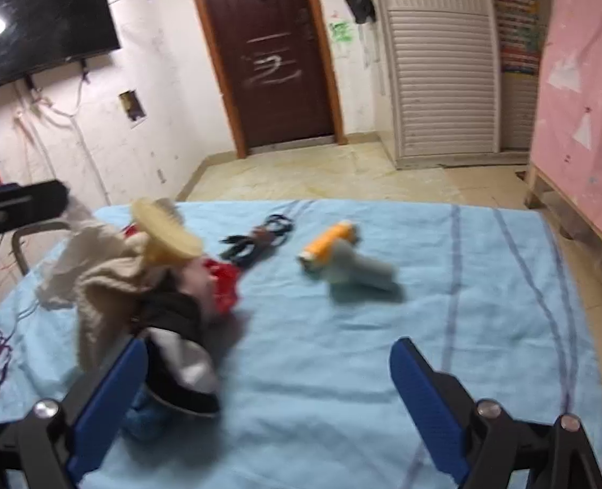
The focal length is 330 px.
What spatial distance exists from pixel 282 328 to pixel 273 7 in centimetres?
261.1

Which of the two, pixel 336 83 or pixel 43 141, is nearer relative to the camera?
pixel 43 141

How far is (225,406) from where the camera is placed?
0.167m

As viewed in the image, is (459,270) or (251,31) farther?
(251,31)

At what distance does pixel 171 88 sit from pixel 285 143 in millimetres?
1034

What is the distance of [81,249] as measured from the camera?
0.207 meters

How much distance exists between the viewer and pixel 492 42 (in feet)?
4.856

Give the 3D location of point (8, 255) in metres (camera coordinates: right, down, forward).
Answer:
(-0.972, 0.027, 0.770)

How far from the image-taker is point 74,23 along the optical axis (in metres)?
0.968

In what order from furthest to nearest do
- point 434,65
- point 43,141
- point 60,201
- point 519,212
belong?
point 434,65, point 43,141, point 519,212, point 60,201

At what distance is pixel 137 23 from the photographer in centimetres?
159.7

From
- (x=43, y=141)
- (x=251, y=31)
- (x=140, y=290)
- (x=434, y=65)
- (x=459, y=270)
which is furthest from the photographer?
(x=251, y=31)

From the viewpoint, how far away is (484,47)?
1.508 metres

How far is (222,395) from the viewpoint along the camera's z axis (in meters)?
0.174

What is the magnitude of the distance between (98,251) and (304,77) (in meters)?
2.520

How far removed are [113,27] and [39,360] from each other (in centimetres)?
182.4

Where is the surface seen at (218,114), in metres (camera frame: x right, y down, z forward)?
(-0.649, -1.067, 2.460)

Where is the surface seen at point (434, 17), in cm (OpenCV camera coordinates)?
(81.0, -131.1, 144.8)

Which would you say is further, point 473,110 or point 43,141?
point 473,110

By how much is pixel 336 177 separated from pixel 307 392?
201.1cm

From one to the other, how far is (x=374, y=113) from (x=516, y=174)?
1179 mm

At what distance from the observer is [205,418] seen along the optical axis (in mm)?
161

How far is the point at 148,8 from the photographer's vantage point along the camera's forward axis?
5.647 feet
